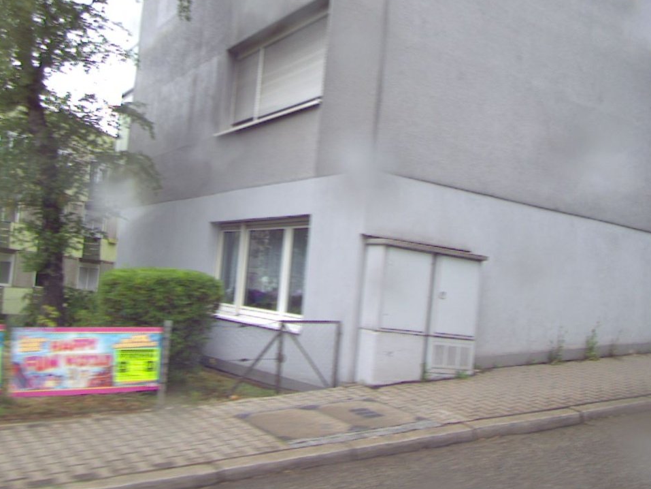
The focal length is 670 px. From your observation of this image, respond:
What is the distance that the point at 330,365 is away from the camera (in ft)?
25.9

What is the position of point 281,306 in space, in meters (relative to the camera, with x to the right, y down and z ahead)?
(-0.63, 0.82, 9.25)

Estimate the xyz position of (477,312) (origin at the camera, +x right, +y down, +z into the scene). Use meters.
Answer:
(1.91, 0.83, 8.78)

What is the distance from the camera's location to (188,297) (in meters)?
7.27

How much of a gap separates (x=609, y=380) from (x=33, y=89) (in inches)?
371

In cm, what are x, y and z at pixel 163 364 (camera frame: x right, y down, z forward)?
(-175, 124, 705)

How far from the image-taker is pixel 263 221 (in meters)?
9.76

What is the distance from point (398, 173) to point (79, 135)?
532 centimetres

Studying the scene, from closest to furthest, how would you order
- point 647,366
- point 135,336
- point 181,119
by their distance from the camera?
point 135,336, point 647,366, point 181,119

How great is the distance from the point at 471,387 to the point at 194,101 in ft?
23.1

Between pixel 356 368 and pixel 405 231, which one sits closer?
pixel 356 368

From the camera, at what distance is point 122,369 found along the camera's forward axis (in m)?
6.23

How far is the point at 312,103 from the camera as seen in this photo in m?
8.64

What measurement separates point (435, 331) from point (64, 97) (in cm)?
879

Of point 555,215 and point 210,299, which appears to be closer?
point 210,299

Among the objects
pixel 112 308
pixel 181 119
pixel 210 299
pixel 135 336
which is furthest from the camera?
pixel 181 119

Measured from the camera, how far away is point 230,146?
412 inches

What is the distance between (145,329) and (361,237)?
269 cm

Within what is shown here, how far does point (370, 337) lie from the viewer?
7.50 metres

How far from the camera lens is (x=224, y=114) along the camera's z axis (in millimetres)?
11094

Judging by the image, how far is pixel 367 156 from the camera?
773 cm

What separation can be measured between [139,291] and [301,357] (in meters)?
2.28
